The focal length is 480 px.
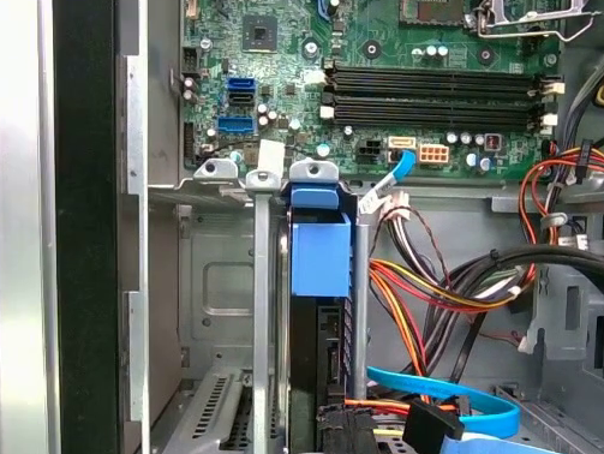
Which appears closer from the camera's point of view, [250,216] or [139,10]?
[139,10]

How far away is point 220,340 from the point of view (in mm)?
322

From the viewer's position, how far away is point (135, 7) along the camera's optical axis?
157mm

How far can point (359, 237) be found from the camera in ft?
0.589

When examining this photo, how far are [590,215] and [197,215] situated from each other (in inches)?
9.60

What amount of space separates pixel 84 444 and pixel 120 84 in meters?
0.117

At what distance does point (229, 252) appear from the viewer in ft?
1.059

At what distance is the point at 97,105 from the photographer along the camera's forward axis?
0.497ft

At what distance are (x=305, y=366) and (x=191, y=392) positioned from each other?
17.2cm

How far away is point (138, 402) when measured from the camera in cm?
15.8

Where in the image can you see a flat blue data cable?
(472,422)

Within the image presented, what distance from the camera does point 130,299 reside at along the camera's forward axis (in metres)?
0.157

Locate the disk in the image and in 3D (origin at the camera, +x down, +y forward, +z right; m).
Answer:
(322, 353), at (0.047, 0.174, 0.008)

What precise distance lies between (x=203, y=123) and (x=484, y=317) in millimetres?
233

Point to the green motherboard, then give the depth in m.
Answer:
(412,71), 0.306 m

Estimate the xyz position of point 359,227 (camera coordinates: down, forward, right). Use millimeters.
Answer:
(0, 180, 22)

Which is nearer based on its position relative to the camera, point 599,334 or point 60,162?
point 60,162

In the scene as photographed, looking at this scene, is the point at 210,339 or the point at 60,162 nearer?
the point at 60,162

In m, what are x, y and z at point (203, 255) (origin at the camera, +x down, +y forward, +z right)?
(0.019, 0.322, -0.066)

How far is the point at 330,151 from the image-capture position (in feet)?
1.014

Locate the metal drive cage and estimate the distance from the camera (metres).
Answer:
[262, 323], 0.172 metres
